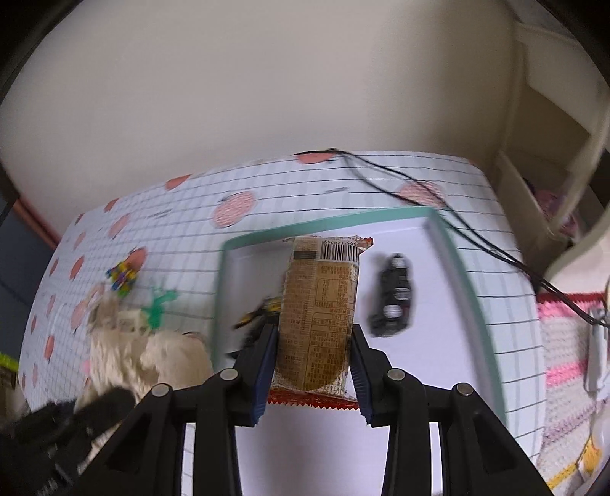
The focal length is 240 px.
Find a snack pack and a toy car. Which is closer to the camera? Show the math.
Snack pack: pixel (318, 317), depth ≈ 11.1 cm
Toy car: pixel (393, 301), depth ≈ 17.3 cm
Comparison: 11.1 < 17.3
Closer to the camera: snack pack
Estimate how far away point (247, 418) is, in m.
0.065
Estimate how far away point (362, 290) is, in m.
0.215
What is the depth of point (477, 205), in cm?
24.6
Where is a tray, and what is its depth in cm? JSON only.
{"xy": [458, 263], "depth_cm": 18.6}
